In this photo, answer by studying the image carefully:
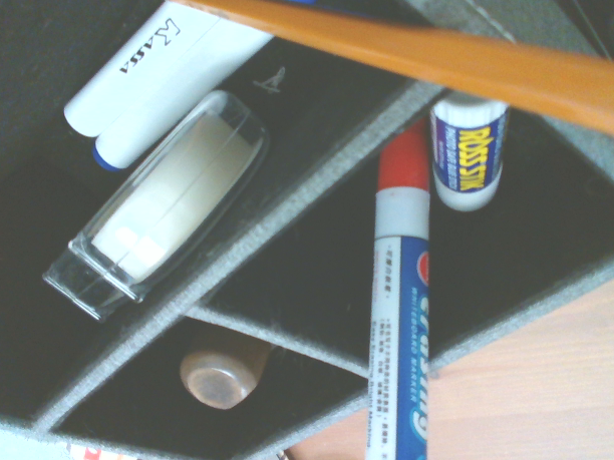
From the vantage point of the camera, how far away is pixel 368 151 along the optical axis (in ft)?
0.360

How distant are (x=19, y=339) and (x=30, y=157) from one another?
0.075 m

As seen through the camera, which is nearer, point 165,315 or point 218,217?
point 165,315

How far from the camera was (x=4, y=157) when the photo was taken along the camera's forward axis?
0.206m

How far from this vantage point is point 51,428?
192 mm

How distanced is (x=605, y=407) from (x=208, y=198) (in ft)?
0.662

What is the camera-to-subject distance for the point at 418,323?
0.154 m

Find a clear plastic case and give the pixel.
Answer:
(167, 198)

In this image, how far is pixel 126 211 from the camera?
17.2 cm

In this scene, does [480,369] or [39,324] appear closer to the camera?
[39,324]

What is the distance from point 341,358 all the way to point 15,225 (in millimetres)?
132

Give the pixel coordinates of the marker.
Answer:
(400, 319)

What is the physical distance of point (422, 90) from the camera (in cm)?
10.1

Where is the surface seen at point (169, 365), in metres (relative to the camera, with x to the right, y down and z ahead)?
(-0.053, 0.052, 0.235)

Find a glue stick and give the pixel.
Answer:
[469,153]

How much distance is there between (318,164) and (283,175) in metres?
0.021

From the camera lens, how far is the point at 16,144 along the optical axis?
0.207 m

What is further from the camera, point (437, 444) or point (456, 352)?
point (437, 444)

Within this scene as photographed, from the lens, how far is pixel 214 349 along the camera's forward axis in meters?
0.187

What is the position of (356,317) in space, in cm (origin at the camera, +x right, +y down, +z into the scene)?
(1.5, 2.6, 18.1)
